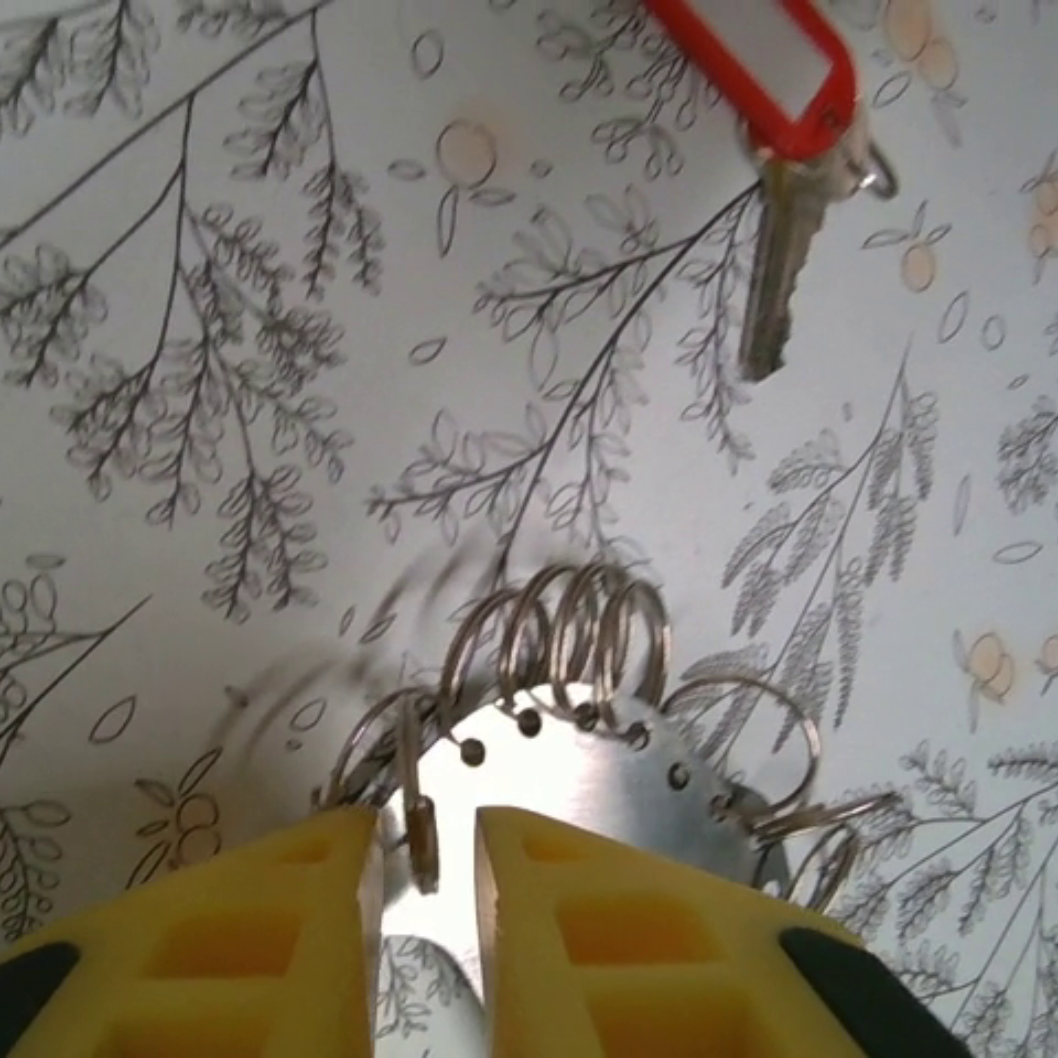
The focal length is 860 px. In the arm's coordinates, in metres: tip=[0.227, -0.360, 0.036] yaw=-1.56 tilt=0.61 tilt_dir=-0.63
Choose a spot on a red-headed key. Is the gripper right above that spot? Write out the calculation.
Red-headed key: pixel (770, 54)
Where the gripper would land: (379, 806)
Offset right in the image ≈ 0.067 m
Offset up in the image ≈ 0.110 m
Image right, in the arm's axes = (cos(yaw), sin(yaw)) = (cos(-1.56), sin(-1.56)) = (0.011, -1.000)
Image up, in the arm's axes = (-sin(yaw), cos(yaw)) = (1.000, 0.011)
Move = offset right × image right + offset up × image up = 0.067 × (0.011, -1.000) + 0.110 × (1.000, 0.011) = (0.111, -0.066) m
New position = tip + move = (0.227, -0.360) + (0.111, -0.066) = (0.338, -0.426) m
Distance to move = √(0.111² + (-0.066)²) = 0.129 m
Lined up (within 0.02 m)? 0.129 ≥ 0.02, so no
